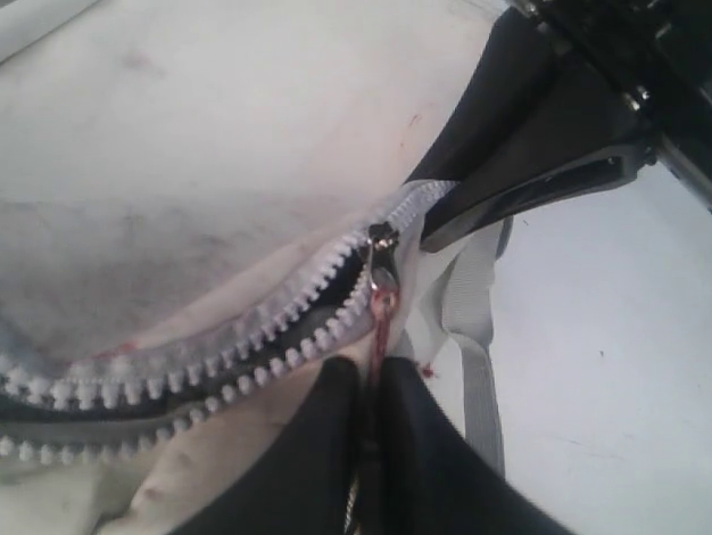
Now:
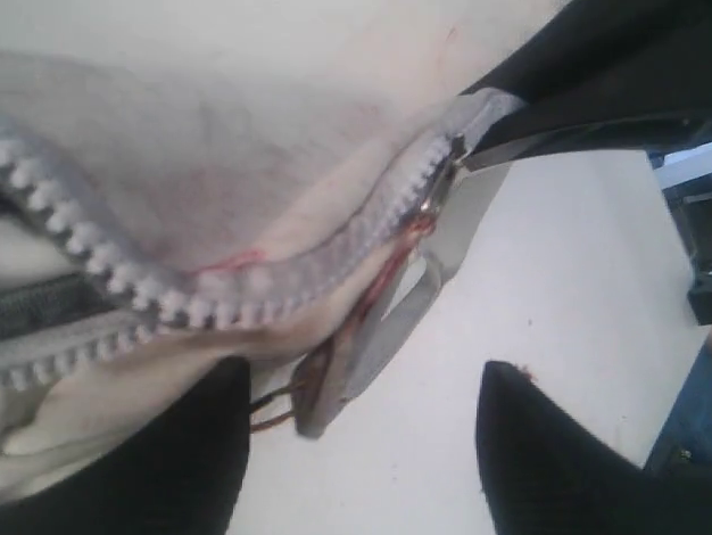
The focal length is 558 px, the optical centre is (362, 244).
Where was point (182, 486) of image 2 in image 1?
on the gripper
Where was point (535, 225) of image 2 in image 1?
[585, 261]
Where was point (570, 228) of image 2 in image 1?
[626, 255]
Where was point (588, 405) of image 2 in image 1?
[693, 434]
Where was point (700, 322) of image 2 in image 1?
out of view
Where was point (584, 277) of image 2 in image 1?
[655, 301]
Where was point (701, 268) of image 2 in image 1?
out of view
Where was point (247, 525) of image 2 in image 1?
out of view
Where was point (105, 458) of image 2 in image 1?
on the gripper
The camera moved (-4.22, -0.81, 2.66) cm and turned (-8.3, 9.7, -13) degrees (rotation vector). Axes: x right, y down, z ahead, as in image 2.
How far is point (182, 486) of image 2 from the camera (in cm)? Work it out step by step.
Match in image 1: it moves with the camera, so can't triangulate
Estimated depth ≈ 7.5 cm
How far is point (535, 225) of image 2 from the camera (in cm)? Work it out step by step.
Match in image 1: (585, 261)
Lens distortion: small
Corrected for the turn = (585, 261) rotated by (8.3, -9.7, 13) degrees = (482, 219)
Parallax in x = 482 − 535 = -53 px
Pixels from centre = 482 − 362 = 120 px
Depth = (focal length × move right − pixels from centre × move ahead) ÷ parallax = (558 × (-4.22) − 120 × 2.66) ÷ (-53) = (-2354.76 − 319.2) ÷ (-53) = -2673.96 ÷ (-53) = 50.5 cm
